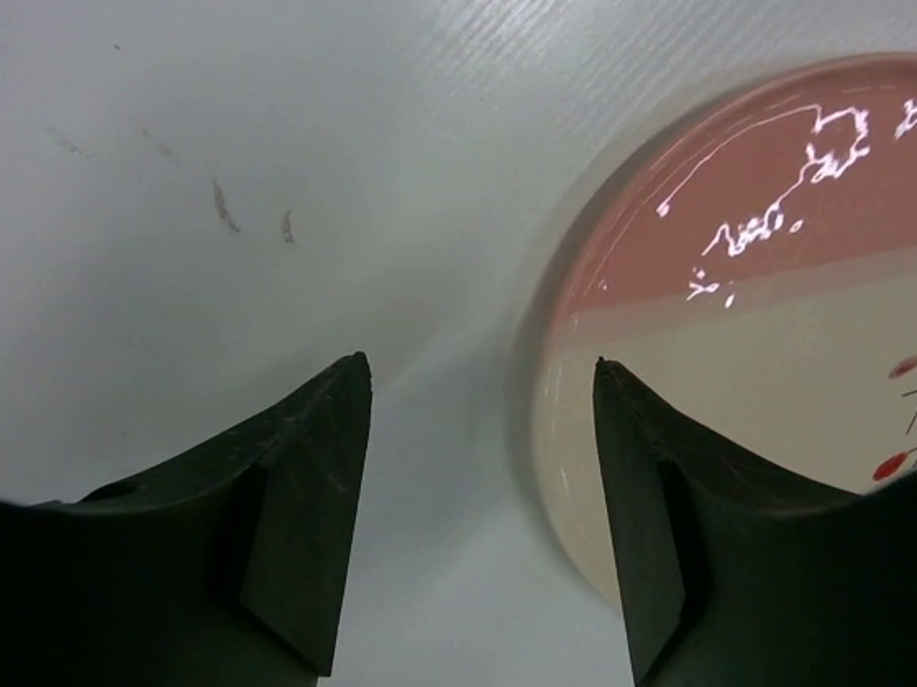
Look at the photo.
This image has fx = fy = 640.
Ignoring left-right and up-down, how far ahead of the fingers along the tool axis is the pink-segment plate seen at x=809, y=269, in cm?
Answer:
Approximately 5.4 centimeters.
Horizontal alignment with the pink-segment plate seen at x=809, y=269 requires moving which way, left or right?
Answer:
Right.
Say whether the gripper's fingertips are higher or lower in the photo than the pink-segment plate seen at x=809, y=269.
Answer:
Lower.
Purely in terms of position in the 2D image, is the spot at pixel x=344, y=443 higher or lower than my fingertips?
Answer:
Lower.
